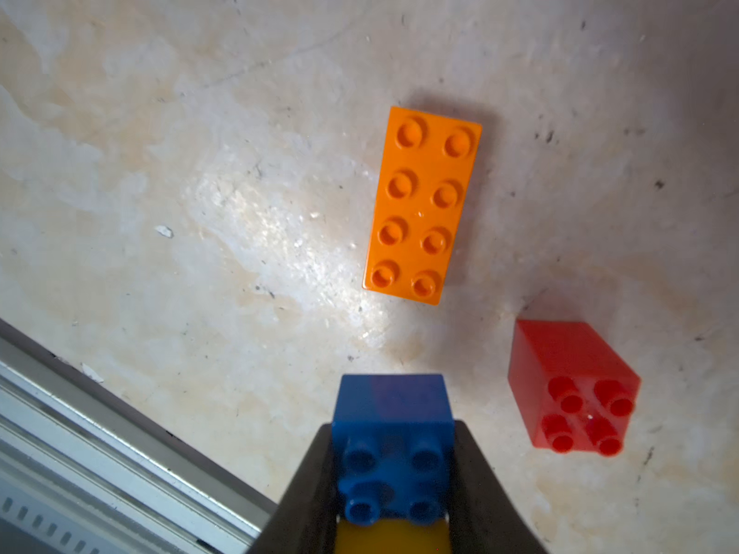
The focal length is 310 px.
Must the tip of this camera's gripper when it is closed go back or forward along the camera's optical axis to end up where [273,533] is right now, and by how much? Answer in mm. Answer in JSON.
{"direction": "back", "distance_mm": 36}

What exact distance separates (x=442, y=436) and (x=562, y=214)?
0.098m

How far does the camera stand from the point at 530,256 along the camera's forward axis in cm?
13.0

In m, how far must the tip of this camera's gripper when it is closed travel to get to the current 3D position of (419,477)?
0.021

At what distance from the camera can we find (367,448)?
0.075 m

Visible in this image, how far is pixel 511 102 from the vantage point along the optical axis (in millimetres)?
113

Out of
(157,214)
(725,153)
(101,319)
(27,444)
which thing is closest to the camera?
(725,153)

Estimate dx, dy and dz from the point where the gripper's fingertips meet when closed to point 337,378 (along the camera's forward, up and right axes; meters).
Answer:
(0.071, -0.001, -0.023)

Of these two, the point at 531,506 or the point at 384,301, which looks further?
the point at 531,506

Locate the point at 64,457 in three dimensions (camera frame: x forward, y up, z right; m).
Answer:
(0.218, -0.110, -0.198)

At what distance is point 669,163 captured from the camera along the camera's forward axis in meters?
0.111

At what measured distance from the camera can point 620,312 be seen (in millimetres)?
132

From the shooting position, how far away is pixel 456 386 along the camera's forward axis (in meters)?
0.157

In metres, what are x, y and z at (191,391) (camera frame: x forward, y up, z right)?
(0.183, -0.060, -0.100)

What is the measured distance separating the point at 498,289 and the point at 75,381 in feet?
0.797

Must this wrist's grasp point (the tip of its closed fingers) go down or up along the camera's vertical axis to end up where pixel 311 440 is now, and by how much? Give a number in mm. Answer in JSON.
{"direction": "down", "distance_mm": 38}

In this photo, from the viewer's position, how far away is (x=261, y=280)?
15.4 centimetres

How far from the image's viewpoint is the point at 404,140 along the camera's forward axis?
10.6 cm

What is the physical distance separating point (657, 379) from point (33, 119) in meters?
0.305

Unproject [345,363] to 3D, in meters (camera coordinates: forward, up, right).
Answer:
(0.162, -0.041, -0.012)

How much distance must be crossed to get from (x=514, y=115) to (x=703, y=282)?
10.5 centimetres

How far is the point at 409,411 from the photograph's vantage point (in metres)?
0.080

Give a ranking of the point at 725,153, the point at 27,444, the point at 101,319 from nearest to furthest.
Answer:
the point at 725,153 < the point at 101,319 < the point at 27,444

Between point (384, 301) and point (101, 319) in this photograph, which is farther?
point (101, 319)

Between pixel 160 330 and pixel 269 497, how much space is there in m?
0.117

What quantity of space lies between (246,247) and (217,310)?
0.038 metres

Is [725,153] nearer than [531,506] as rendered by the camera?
Yes
